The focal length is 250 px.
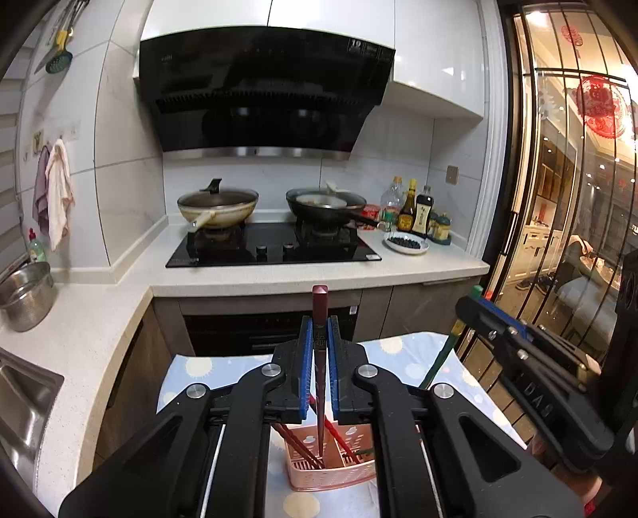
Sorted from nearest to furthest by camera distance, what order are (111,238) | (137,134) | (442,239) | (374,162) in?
(111,238), (137,134), (442,239), (374,162)

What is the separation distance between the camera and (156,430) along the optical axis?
0.045 metres

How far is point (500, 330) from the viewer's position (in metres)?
0.113

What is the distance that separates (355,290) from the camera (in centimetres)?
79.4

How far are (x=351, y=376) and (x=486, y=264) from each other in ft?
3.776

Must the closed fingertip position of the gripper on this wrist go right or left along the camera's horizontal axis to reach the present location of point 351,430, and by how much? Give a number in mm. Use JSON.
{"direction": "right", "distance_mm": 43}

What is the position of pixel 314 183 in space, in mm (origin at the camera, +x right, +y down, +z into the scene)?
(-24, -379, 1191)

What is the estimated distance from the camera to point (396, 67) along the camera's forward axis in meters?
0.662

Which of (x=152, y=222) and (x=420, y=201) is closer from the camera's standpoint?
(x=152, y=222)

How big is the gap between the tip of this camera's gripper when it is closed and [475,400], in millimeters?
523

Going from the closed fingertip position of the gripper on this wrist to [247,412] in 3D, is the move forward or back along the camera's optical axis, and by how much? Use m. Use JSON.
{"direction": "back", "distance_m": 0.071}

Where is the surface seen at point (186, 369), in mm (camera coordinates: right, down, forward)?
(-284, 236, 428)

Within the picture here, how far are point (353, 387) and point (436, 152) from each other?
1478 mm

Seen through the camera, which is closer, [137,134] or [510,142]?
[137,134]

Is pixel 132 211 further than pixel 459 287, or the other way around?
pixel 459 287

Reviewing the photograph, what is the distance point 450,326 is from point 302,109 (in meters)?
1.209

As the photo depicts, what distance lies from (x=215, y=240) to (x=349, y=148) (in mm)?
727

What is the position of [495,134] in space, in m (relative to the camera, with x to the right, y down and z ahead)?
(0.775, -0.547, 0.774)

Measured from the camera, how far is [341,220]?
90.9 cm

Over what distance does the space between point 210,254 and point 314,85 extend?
692mm

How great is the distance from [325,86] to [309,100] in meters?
0.107

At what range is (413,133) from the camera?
119.2 centimetres

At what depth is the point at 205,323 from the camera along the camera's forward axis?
2.353ft

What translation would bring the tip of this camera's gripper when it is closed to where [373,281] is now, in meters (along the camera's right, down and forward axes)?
(0.174, 0.041, 0.653)

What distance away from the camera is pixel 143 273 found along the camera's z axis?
2.120ft

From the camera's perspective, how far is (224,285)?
2.162ft

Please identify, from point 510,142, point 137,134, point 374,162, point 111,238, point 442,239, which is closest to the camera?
point 111,238
